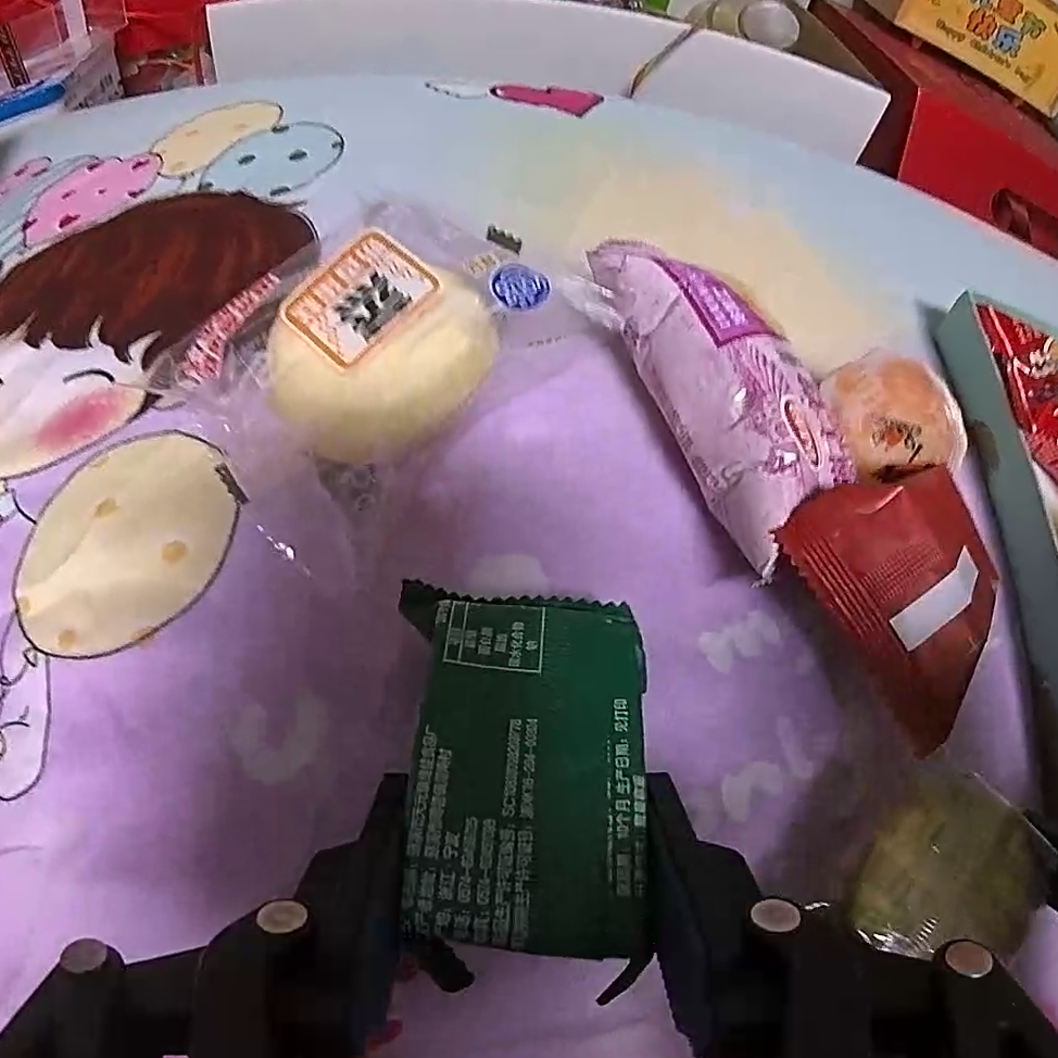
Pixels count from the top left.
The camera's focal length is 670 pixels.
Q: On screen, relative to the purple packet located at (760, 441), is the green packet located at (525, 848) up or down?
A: down
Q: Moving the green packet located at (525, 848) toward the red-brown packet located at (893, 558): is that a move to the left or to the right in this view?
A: right
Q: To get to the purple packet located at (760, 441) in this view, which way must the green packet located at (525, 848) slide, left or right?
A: right
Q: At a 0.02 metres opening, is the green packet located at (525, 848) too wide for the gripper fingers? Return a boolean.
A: true
